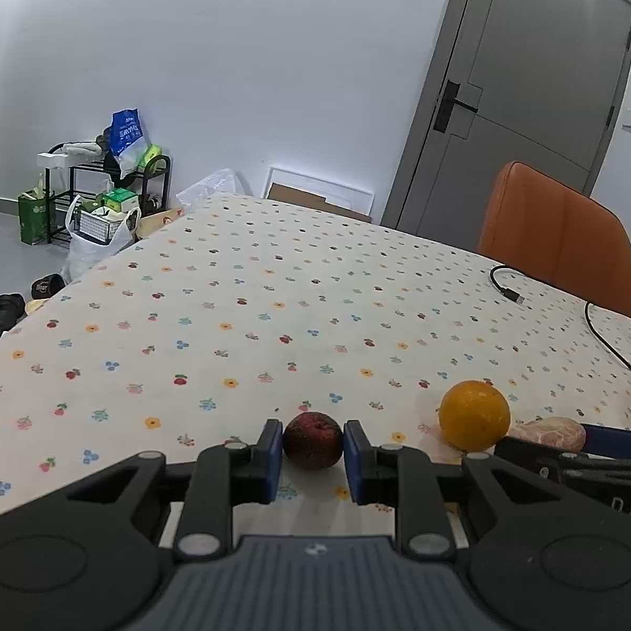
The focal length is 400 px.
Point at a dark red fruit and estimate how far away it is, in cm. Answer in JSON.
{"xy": [312, 445], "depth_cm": 14.8}
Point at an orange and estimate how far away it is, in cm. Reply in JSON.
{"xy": [473, 413], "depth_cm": 18.2}
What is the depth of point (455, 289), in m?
0.383
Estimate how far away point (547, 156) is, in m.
1.373
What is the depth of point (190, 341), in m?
0.217
